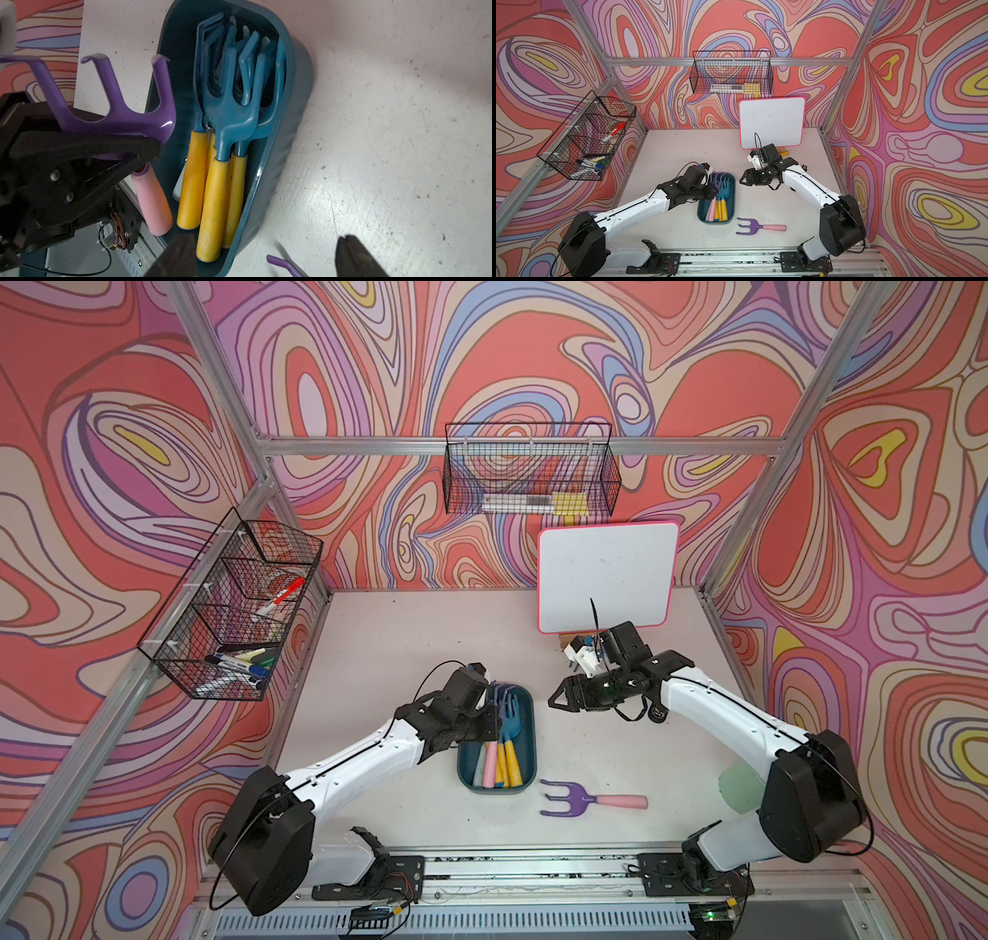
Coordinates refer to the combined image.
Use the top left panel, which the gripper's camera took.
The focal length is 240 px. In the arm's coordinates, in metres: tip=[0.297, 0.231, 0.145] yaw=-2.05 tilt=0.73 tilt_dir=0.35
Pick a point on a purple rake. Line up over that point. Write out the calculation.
Purple rake: pixel (116, 120)
Where the gripper would land: (358, 176)
Error right in the image ≈ -0.143 m
Error up in the image ≈ 0.043 m
Image right, in the arm's axes = (cos(yaw), sin(yaw)) = (cos(-2.05), sin(-2.05)) = (-0.461, -0.887)
Image up, in the arm's axes = (-sin(yaw), cos(yaw)) = (0.887, -0.461)
Move = error right * image right + error up * image up = -0.143 * (-0.461, -0.887) + 0.043 * (0.887, -0.461) = (0.104, 0.107) m
Goal = tip + move = (0.297, 0.231) + (0.104, 0.107) = (0.401, 0.338) m
Distance to move = sqrt(0.104^2 + 0.107^2) = 0.149 m
Lined up before moving (within 0.02 m)? 0.149 >= 0.02, so no
